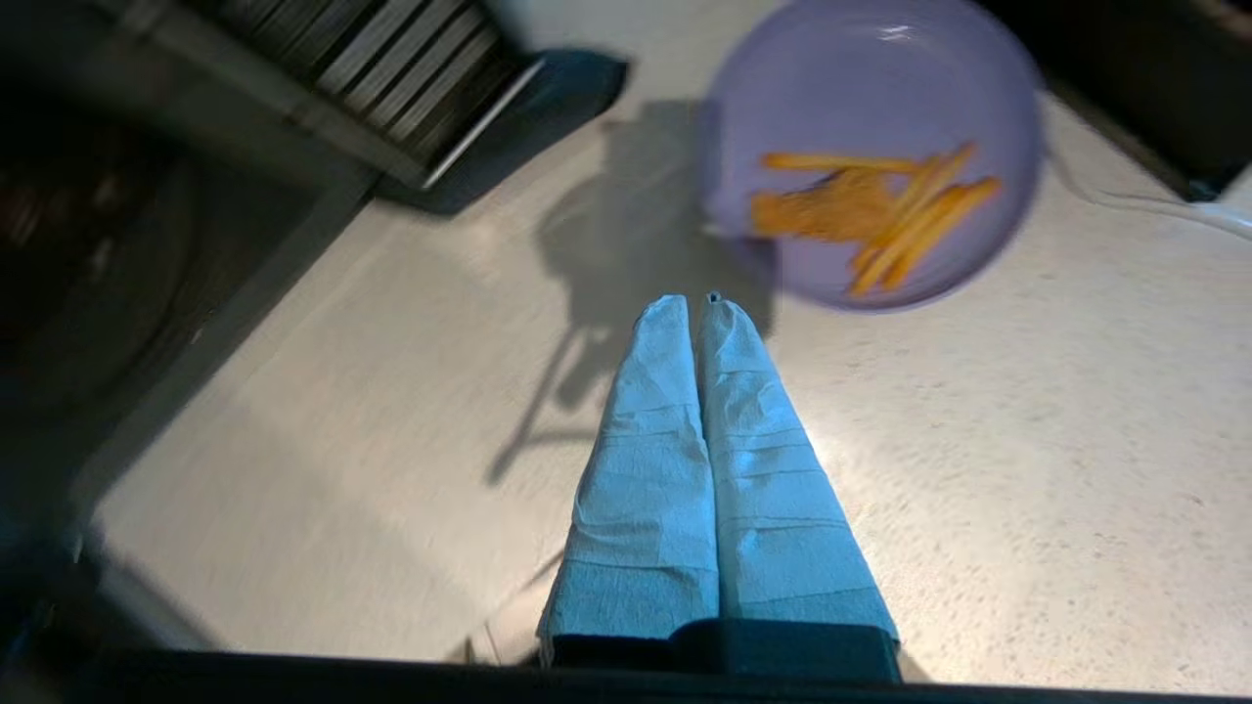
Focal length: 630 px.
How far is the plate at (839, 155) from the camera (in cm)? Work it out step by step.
True span: about 19.4 cm
Edge pixels: (702, 155), (1042, 155)
Span in the image = 1042 - 702 = 340 px
Depth = focal length * true span / span in the image = 630 * 19.4 / 340 = 35.9 cm
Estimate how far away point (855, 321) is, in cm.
39.3
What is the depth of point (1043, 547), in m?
0.377
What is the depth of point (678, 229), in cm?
40.6
